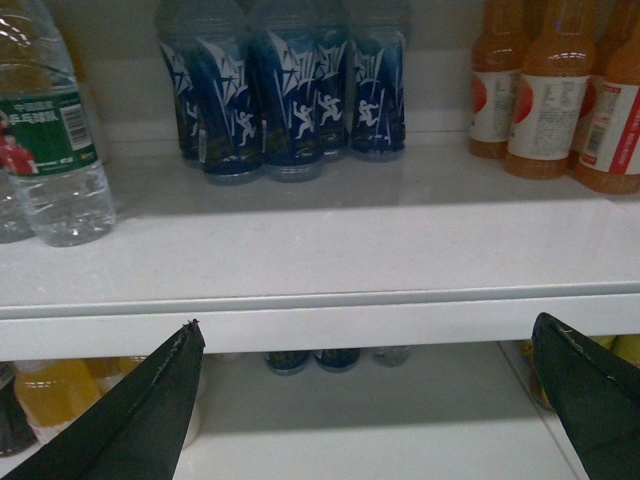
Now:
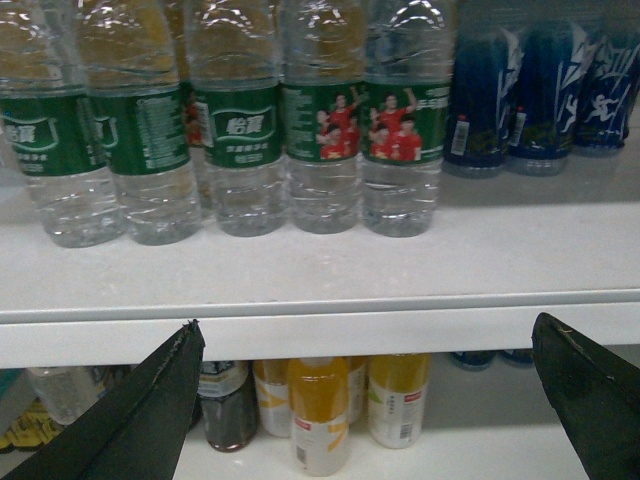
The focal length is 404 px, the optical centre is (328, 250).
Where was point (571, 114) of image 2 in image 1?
[302, 120]
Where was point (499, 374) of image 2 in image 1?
[309, 379]
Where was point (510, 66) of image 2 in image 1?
[224, 75]
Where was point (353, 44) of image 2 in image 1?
out of view
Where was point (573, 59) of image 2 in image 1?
[284, 67]
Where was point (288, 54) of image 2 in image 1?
out of view
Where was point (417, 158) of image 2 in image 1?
[35, 171]
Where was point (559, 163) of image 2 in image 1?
[310, 168]
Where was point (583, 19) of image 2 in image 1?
[281, 28]
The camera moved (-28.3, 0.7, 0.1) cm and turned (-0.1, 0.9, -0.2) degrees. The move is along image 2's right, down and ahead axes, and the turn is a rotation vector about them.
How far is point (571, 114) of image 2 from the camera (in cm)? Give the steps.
Match in image 1: (302, 120)
Lens distortion: small
Corrected for the turn = (302, 120) rotated by (0.1, -0.9, 0.2) degrees = (296, 119)
Disparity in x = 296 - 571 = -275 px
Pixels from centre = 296 - 328 = -32 px
Depth = (focal length * move right - pixels from centre * move ahead) / disparity = (404 * (-28.3) - (-32) * 0.1) / (-275) = (-11433.2 - (-3.2)) / (-275) = -11430 / (-275) = 41.6 cm
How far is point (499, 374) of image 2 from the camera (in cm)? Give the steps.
Match in image 1: (309, 379)
Lens distortion: small
Corrected for the turn = (309, 379) rotated by (0.1, -0.9, 0.2) degrees = (302, 378)
Disparity in x = 302 - 499 = -197 px
Pixels from centre = 302 - 328 = -26 px
Depth = (focal length * move right - pixels from centre * move ahead) / disparity = (404 * (-28.3) - (-26) * 0.1) / (-197) = (-11433.2 - (-2.6)) / (-197) = -11430.6 / (-197) = 58.0 cm
